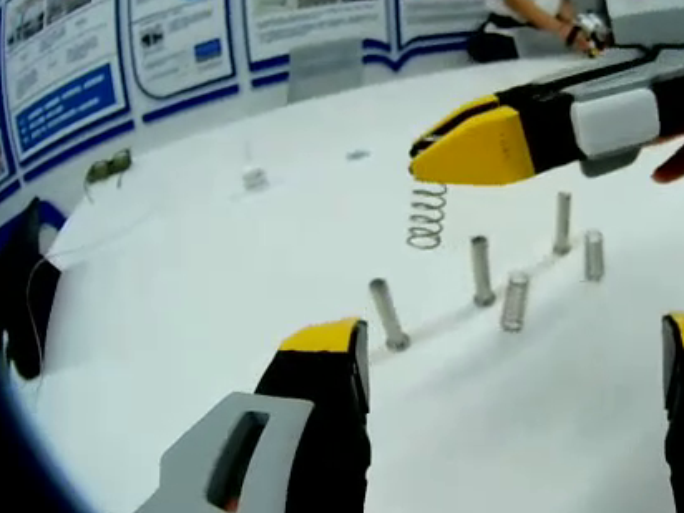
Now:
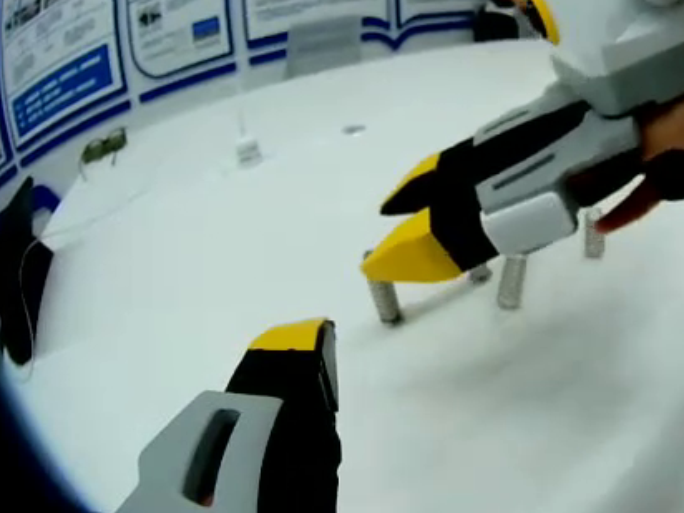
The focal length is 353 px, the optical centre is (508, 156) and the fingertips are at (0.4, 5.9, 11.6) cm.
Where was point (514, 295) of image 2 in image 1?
[517, 318]
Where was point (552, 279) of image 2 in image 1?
[554, 301]
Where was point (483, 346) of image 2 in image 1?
[488, 367]
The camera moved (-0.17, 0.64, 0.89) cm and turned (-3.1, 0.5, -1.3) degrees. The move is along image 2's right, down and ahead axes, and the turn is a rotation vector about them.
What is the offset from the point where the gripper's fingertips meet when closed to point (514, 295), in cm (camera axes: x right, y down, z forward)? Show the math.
Same point in image 1: (517, 318)
Lens distortion: small
Without the rotation = (517, 318) rotated by (3.1, -0.5, 1.3) degrees = (510, 296)
Disparity in x = 510 - 514 = -4 px, too small to triangulate
Estimated depth ≈ 22.7 cm
Right of the camera ≈ 0.5 cm
Down from the camera ≈ 9.5 cm
From the fingertips = (right, down, depth) - fingertips = (0.5, 9.5, 22.7) - (0.4, 5.9, 11.6) = (0.1, 3.6, 11.1) cm
Is that point where the fingertips would close? no
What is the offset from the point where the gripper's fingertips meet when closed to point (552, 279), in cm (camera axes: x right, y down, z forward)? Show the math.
Same point in image 1: (554, 301)
Lens distortion: small
Without the rotation = (554, 301) rotated by (3.1, -0.5, 1.3) degrees = (547, 280)
Disparity in x = 547 - 552 = -5 px, too small to triangulate
Estimated depth ≈ 24.6 cm
Right of the camera ≈ 3.2 cm
Down from the camera ≈ 9.1 cm
From the fingertips = (right, down, depth) - fingertips = (3.2, 9.1, 24.6) - (0.4, 5.9, 11.6) = (2.8, 3.2, 13.0) cm
Is that point where the fingertips would close? no
